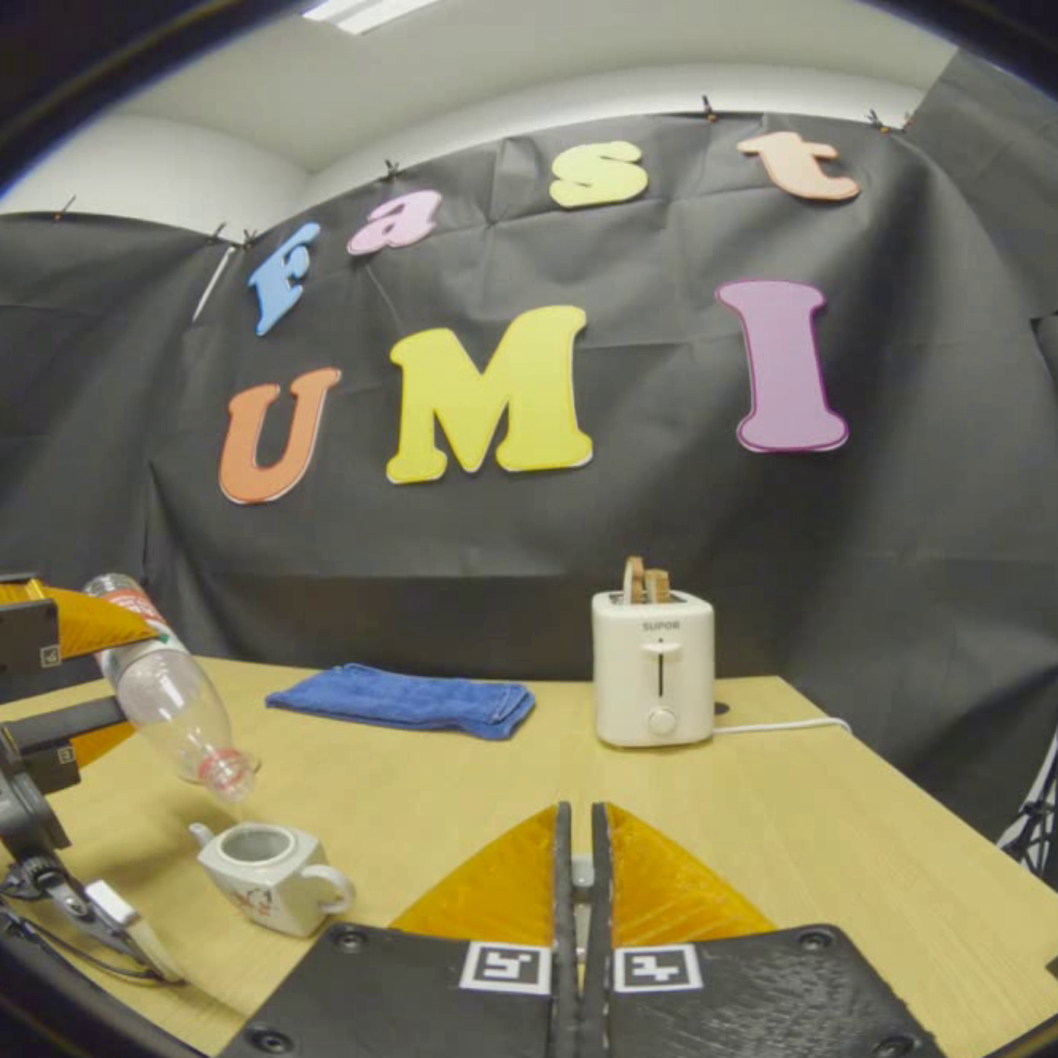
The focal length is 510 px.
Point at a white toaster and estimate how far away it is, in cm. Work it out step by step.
Position in the image: (653, 638)
Opposite edges: (594, 669), (713, 669)
Apparent span = 713 - 594 = 119 px
Real span ≈ 12.0 cm
Distance = focal length * real span / apparent span = 510 * 12.0 / 119 = 51.4 cm
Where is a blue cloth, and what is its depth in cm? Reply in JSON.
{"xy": [363, 694], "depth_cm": 62.5}
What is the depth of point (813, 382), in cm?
58.9
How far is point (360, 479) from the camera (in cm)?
80.8
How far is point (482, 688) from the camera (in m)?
0.677
